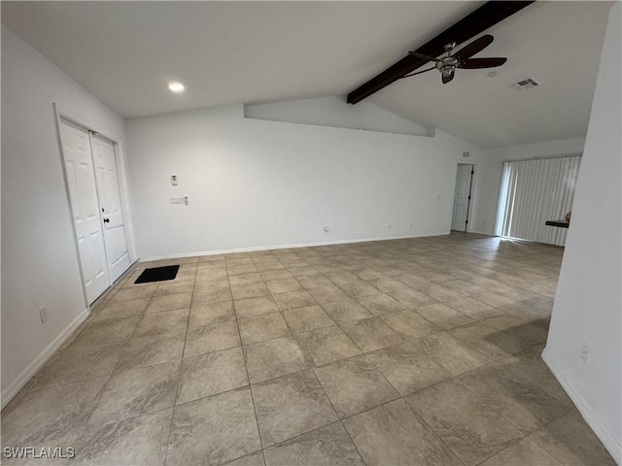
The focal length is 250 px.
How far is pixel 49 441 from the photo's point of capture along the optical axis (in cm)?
132

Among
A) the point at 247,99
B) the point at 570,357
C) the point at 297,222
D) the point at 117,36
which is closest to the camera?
the point at 570,357

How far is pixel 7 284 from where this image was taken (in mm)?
1618

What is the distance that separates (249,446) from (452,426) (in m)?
1.13

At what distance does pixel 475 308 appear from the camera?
9.21ft

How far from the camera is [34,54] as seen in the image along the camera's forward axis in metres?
2.00

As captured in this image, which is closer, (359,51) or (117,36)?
(117,36)

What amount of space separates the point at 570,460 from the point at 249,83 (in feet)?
15.4

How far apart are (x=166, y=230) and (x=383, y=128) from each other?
5.38 m

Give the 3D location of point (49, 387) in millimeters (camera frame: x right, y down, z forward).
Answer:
(-1771, 1048, 1682)

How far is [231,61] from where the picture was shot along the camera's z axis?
285cm

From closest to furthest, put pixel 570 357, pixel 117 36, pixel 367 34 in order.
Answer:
pixel 570 357 < pixel 117 36 < pixel 367 34

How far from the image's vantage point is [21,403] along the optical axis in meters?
1.56

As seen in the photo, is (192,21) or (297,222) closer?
(192,21)

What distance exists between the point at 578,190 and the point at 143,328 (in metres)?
3.69

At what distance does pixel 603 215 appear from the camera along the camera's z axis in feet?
4.72

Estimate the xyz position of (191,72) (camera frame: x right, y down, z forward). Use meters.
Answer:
(-1.39, -1.87, 2.90)

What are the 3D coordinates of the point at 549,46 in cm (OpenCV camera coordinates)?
(303, -237, 315)

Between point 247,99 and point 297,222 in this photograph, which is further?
point 297,222

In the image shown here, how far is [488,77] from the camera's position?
3980mm

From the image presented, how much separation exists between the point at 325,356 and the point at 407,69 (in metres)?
4.19

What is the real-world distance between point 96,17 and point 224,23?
2.93ft

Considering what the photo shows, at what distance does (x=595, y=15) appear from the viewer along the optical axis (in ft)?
8.48
